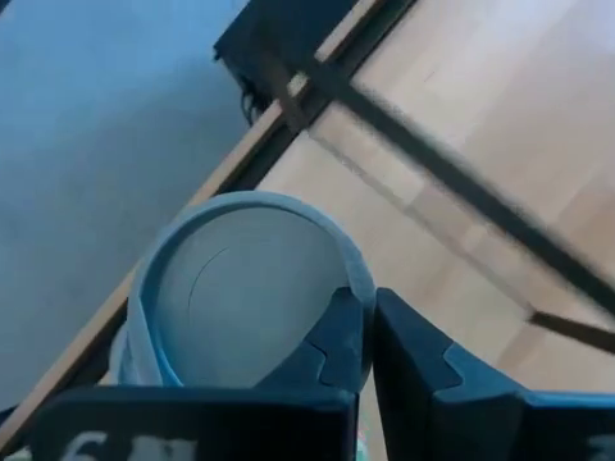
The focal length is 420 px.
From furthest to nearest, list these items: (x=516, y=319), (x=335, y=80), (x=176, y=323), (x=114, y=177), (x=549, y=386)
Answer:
(x=114, y=177), (x=549, y=386), (x=516, y=319), (x=335, y=80), (x=176, y=323)

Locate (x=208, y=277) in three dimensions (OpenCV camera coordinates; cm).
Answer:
(-2.9, 1.4, 12.4)

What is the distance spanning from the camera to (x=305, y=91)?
0.32m

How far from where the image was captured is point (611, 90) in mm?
312

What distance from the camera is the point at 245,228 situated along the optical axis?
123 millimetres

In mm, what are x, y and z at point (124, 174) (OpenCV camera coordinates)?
(-523, -160, 1212)

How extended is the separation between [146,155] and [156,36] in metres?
0.36

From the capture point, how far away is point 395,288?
0.905 feet

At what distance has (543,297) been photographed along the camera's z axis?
30.7cm

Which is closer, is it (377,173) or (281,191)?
(281,191)

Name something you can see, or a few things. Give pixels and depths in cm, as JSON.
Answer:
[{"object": "grey-topped can", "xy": [237, 288], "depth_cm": 12.2}]

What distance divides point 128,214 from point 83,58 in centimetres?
49.3

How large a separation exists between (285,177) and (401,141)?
0.15m

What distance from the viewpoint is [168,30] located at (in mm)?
1233

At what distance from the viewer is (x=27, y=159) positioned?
4.105 ft

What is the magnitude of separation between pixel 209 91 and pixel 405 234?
3.503 ft

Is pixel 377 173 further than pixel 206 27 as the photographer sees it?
No

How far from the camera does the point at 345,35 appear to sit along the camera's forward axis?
12.48 inches
